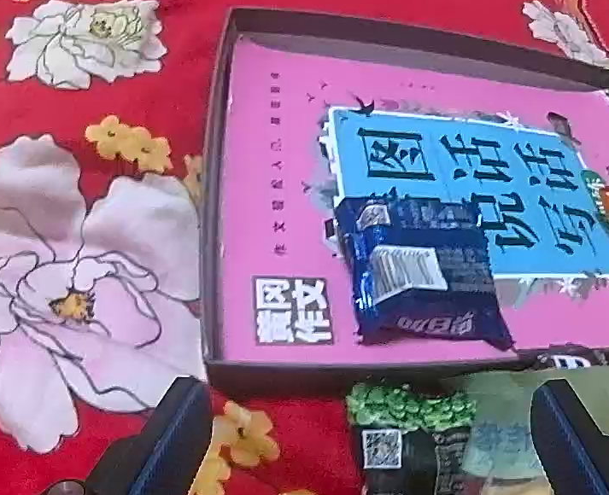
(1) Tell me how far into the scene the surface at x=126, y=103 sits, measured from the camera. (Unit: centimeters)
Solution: It's about 24.8 cm away.
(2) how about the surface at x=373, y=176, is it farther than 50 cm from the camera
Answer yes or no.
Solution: No
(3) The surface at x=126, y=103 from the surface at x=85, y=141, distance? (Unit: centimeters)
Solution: It comes to 3.4 cm.
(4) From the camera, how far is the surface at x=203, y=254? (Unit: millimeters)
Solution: The camera is 196 mm from the surface at x=203, y=254.
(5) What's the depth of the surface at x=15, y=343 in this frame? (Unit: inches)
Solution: It's roughly 6.9 in from the lens.
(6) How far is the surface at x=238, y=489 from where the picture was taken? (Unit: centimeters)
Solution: 16.6 cm.
